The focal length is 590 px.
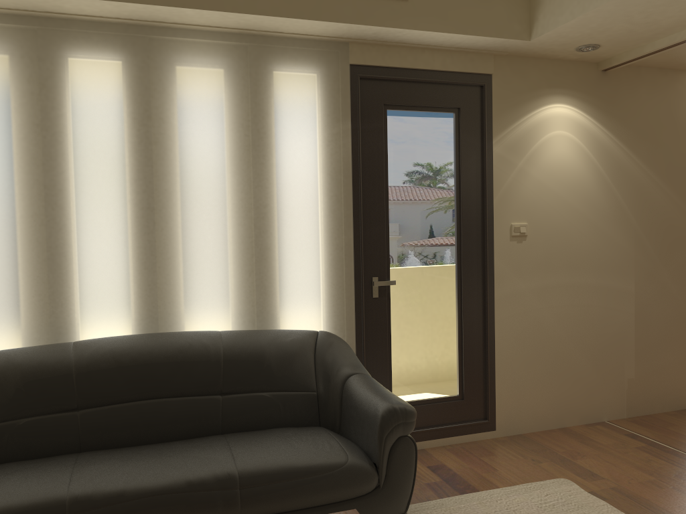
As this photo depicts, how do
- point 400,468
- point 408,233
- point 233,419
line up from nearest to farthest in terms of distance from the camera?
point 400,468 → point 233,419 → point 408,233

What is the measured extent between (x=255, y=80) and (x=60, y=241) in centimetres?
140

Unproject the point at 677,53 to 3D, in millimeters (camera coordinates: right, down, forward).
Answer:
(2283, -1387, 4054)

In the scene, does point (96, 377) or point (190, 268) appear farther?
point (190, 268)

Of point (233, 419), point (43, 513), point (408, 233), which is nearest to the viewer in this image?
point (43, 513)

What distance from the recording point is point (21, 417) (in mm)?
2734

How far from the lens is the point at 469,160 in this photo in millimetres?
3964

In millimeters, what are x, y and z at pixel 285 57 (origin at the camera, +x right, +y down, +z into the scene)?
(-341, -1174, 3500)

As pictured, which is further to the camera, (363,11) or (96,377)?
(363,11)

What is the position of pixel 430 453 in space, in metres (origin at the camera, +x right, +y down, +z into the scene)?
(0.56, 1.26, 3.82)

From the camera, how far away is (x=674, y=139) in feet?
14.7

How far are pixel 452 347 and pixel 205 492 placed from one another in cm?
209

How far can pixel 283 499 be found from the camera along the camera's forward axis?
2.50 m

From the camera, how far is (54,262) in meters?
3.14

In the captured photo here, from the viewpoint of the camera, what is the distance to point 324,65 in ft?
11.7

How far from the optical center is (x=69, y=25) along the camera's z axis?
10.3 feet

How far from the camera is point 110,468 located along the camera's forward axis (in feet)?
8.15

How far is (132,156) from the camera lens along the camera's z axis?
3.25m

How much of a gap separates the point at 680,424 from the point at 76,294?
4120mm

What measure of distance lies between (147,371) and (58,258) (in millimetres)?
811

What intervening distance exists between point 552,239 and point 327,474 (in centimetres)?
246

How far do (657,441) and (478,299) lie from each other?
4.93ft

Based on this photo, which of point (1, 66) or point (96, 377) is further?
point (1, 66)
